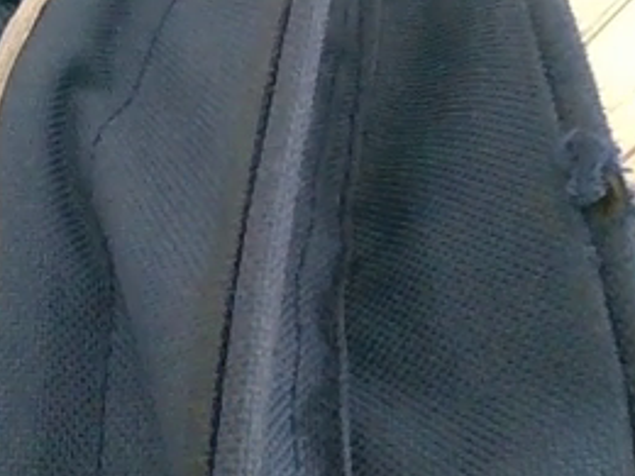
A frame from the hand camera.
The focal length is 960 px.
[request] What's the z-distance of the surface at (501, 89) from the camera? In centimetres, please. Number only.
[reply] 14.0
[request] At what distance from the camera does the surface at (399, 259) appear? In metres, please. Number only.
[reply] 0.139
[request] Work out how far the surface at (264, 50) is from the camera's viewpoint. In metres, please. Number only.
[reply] 0.114
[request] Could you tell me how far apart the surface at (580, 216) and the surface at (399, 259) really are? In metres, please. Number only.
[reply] 0.026
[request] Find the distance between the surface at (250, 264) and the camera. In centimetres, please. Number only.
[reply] 9.5
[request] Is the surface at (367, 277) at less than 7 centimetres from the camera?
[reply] no
